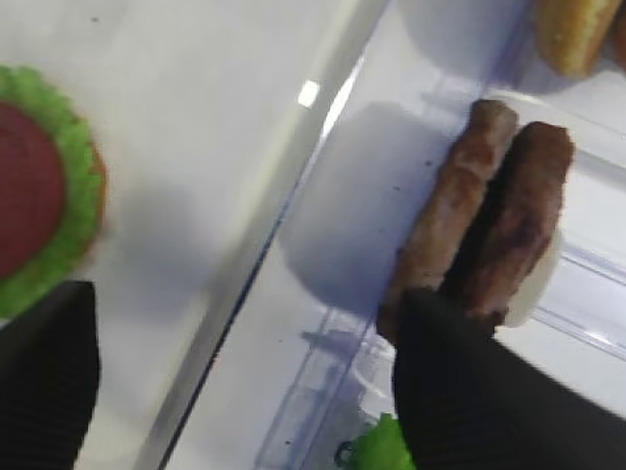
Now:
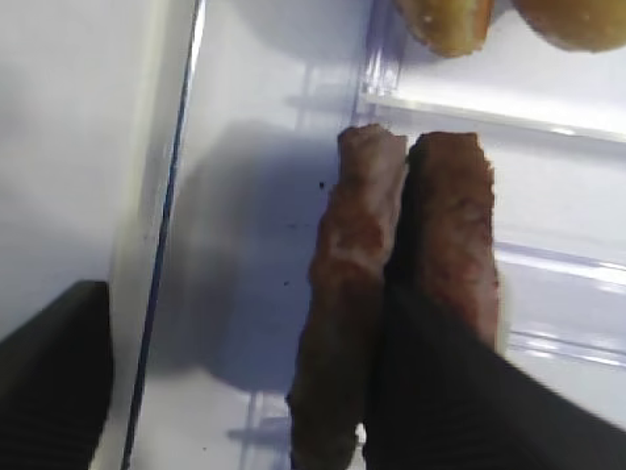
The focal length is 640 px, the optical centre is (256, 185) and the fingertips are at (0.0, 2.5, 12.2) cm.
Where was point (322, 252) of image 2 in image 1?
[451, 159]
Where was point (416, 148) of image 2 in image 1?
[523, 127]
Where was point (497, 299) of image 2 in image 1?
[558, 214]
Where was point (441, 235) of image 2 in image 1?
[532, 170]
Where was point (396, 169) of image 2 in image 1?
[510, 126]
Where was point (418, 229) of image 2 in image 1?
[516, 168]
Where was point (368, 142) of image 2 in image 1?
[495, 107]
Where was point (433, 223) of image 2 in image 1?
[528, 164]
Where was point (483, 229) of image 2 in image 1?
[560, 173]
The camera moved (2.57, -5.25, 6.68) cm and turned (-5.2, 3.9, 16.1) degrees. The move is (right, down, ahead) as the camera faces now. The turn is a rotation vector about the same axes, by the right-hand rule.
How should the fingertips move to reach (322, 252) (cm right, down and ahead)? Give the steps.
In image 1: (451, 159)
Lens distortion: small
Corrected for the turn = (451, 159) rotated by (5.2, -3.9, -16.1) degrees = (384, 55)
Parallax in y = 55 - 252 = -197 px
Pixels from centre = 55 - 185 = -130 px
Depth = (focal length * move down - pixels from centre * move ahead) / parallax = (640 * (-5.25) - (-130) * 6.68) / (-197) = (-3360 - (-868.4)) / (-197) = -2491.6 / (-197) = 12.6 cm
Right of the camera = (x - centre x) * depth / focal length = (322 - 256) * 12.6 / 640 = 1.3 cm
Down from the camera = (y - centre y) * depth / focal length = (252 - 185) * 12.6 / 640 = 1.3 cm
Offset = (right, down, depth) - fingertips = (1.3, 1.3, 12.6) - (0.0, 2.5, 12.2) = (1.3, -1.2, 0.4) cm
Between the fingers? maybe
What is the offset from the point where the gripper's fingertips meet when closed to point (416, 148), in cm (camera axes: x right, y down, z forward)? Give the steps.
In image 1: (523, 127)
Lens distortion: small
Corrected for the turn = (523, 127) rotated by (5.2, -3.9, -16.1) degrees = (444, 5)
Parallax in y = 5 - 148 = -143 px
Pixels from centre = 5 - 185 = -180 px
Depth = (focal length * move down - pixels from centre * move ahead) / parallax = (640 * (-5.25) - (-180) * 6.68) / (-143) = (-3360 - (-1202.4)) / (-143) = -2157.6 / (-143) = 15.1 cm
Right of the camera = (x - centre x) * depth / focal length = (416 - 256) * 15.1 / 640 = 3.8 cm
Down from the camera = (y - centre y) * depth / focal length = (148 - 185) * 15.1 / 640 = -0.9 cm
Offset = (right, down, depth) - fingertips = (3.8, -0.9, 15.1) - (0.0, 2.5, 12.2) = (3.8, -3.4, 2.9) cm
Between the fingers? no
